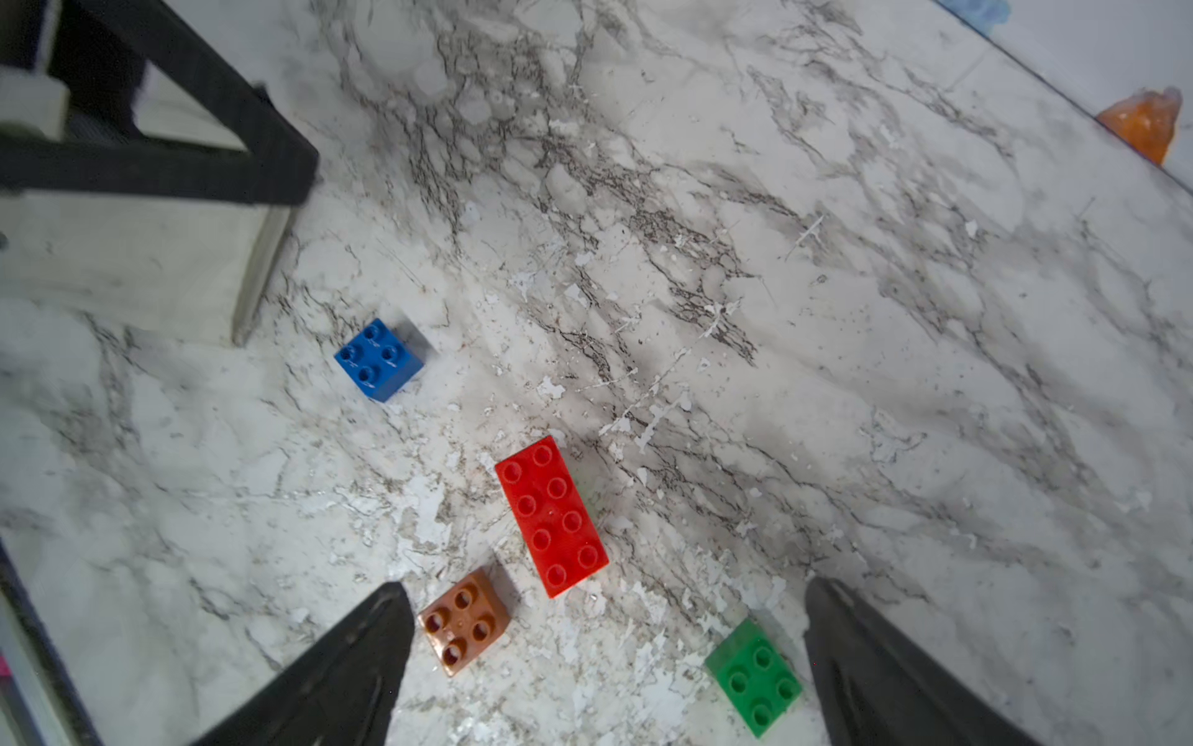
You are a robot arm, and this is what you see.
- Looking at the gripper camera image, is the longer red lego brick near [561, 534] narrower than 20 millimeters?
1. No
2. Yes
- 1
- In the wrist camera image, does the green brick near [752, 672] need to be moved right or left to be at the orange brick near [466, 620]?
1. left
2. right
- 1
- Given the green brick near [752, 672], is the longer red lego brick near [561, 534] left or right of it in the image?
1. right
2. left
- 2
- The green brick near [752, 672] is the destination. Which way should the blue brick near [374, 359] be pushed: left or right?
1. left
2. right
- 2
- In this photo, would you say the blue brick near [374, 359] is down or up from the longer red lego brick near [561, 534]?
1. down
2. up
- 2
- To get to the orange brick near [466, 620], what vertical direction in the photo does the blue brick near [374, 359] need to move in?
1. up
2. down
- 2
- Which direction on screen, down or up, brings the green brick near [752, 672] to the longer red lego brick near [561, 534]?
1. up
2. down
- 1
